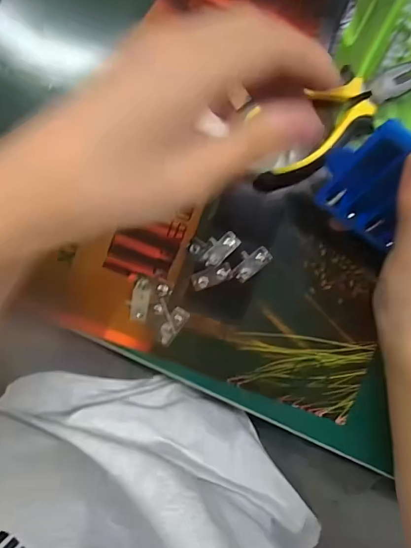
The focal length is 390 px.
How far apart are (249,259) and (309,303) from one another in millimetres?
57

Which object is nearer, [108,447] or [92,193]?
[92,193]

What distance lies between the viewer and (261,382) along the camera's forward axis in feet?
0.999

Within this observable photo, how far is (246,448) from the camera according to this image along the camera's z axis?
40.4 cm

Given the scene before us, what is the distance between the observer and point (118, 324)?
0.974 feet

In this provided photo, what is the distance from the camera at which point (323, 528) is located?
44.6 cm

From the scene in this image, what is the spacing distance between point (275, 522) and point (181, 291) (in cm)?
26.0

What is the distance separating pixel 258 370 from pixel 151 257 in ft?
0.392

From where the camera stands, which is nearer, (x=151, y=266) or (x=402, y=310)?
(x=402, y=310)

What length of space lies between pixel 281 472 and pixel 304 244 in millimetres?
257

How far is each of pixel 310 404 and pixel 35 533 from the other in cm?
20.1

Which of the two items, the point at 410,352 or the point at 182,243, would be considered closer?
the point at 410,352

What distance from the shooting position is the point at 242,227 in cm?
29.4

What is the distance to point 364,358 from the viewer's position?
30.2cm

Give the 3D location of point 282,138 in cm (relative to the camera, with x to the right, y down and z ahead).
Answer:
(3.1, -5.5, 16.1)

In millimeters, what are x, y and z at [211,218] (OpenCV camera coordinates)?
(4, -42, 293)

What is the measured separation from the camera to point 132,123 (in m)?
0.146

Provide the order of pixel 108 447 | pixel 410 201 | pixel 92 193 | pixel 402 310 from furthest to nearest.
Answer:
pixel 108 447 → pixel 402 310 → pixel 410 201 → pixel 92 193

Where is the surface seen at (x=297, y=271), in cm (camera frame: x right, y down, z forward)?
(6.9, -0.2, 29.6)

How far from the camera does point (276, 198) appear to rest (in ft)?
0.953

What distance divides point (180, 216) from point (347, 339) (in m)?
0.159

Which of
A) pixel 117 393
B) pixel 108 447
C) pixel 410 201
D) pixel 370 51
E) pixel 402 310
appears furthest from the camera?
pixel 117 393

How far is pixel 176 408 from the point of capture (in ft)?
1.301
